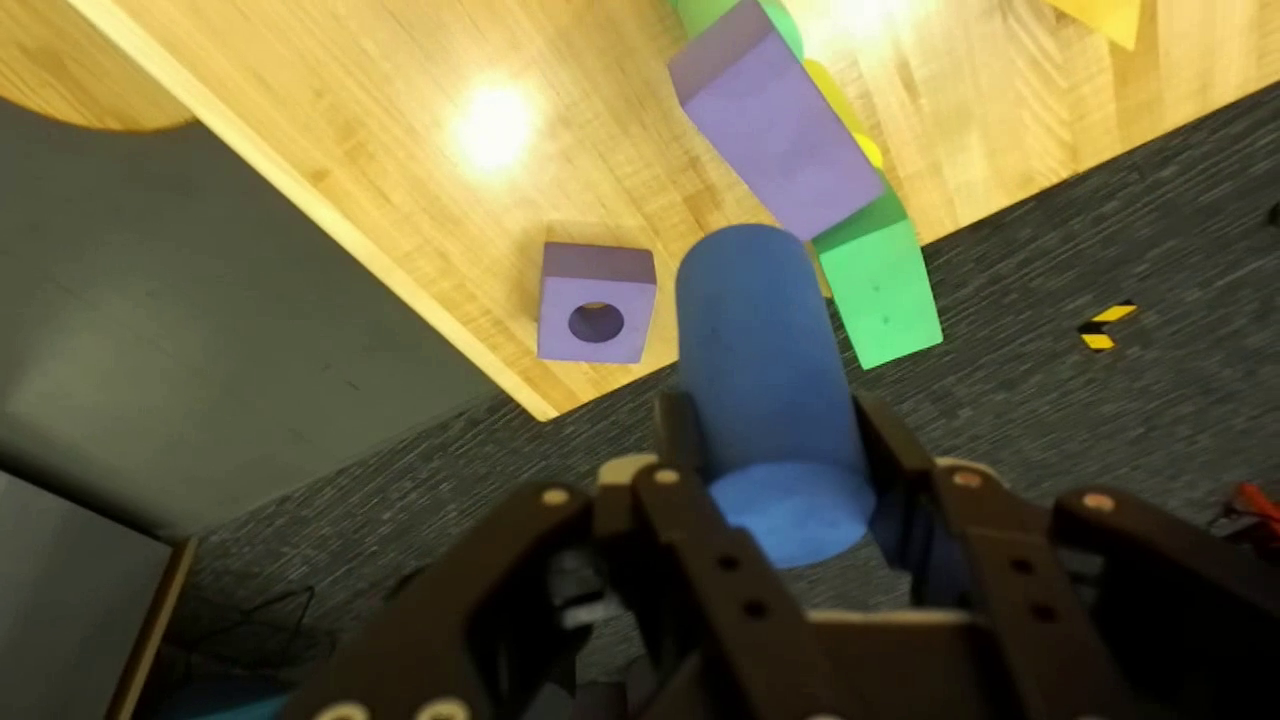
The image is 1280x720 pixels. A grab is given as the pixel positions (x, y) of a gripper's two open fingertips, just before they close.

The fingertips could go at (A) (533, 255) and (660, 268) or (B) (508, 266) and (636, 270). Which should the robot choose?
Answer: A

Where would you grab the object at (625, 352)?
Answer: [[532, 271], [660, 273]]

